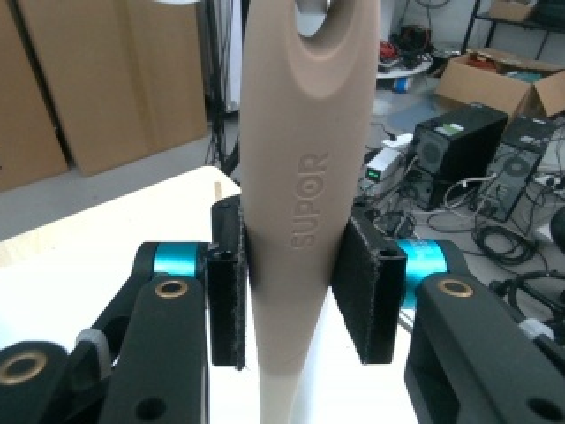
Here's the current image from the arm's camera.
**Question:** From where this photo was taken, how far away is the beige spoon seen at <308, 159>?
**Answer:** Close to 7.5 cm.

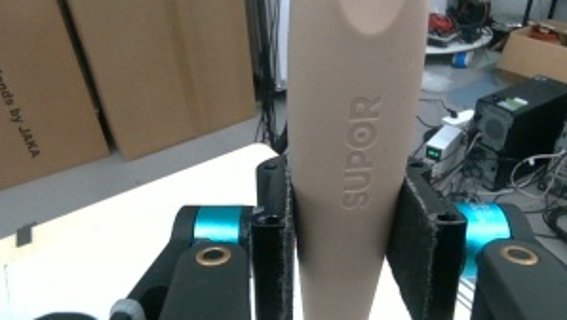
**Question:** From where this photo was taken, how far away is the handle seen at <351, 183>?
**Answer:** Close to 8.3 cm.

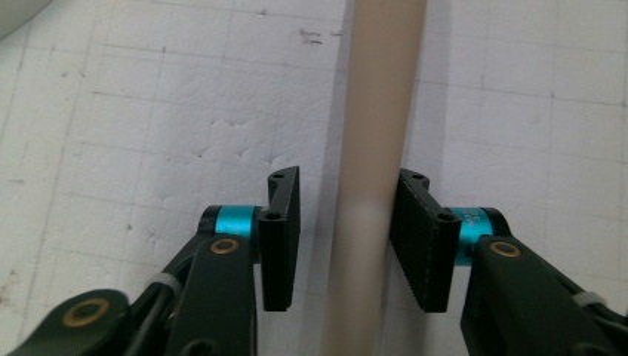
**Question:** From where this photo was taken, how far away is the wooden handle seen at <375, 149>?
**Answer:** Close to 8.3 cm.

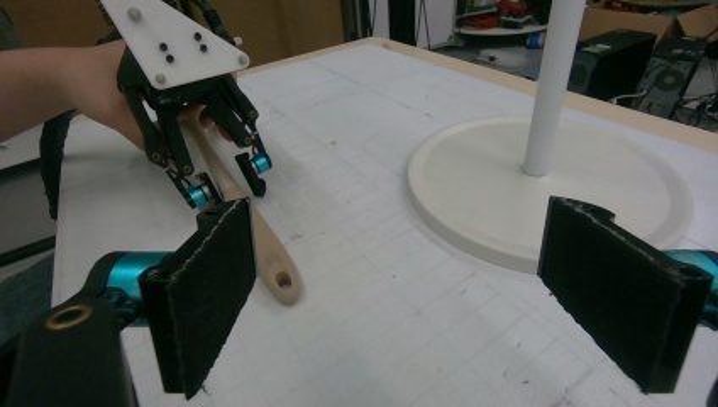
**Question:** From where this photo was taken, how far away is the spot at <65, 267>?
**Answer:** Close to 27.5 cm.

